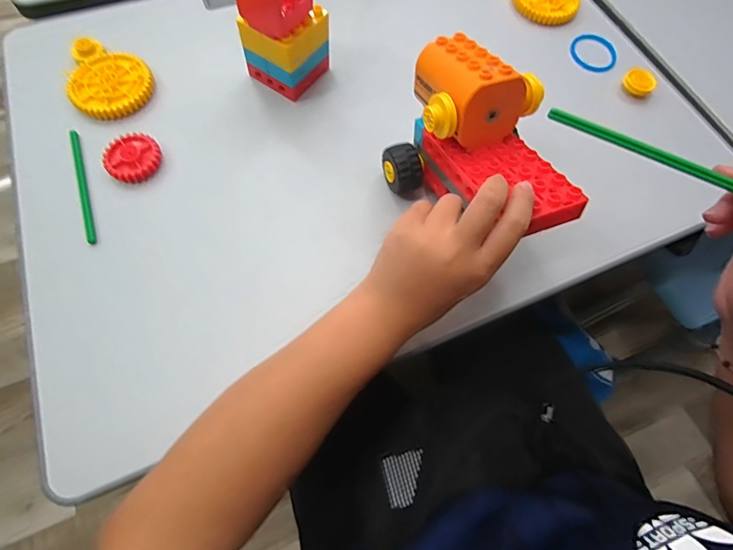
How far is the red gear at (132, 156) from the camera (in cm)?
37.8
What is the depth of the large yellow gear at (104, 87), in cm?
41.2
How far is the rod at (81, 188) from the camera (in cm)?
36.8
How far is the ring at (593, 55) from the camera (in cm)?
47.8
